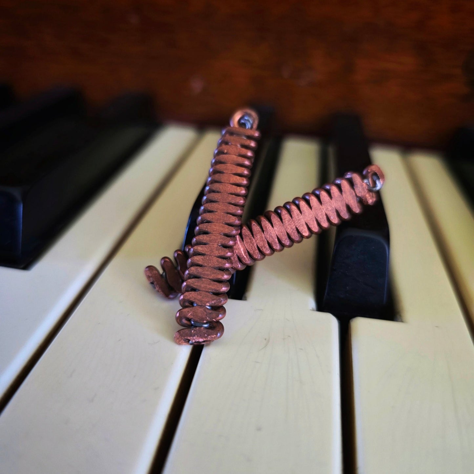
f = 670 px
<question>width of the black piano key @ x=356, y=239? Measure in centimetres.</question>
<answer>1.2</answer>
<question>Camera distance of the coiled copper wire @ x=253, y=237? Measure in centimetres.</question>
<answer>14.1</answer>
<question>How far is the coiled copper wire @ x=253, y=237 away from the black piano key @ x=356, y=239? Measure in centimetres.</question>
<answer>2.2</answer>
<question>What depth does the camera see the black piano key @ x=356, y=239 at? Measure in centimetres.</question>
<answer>14.3</answer>
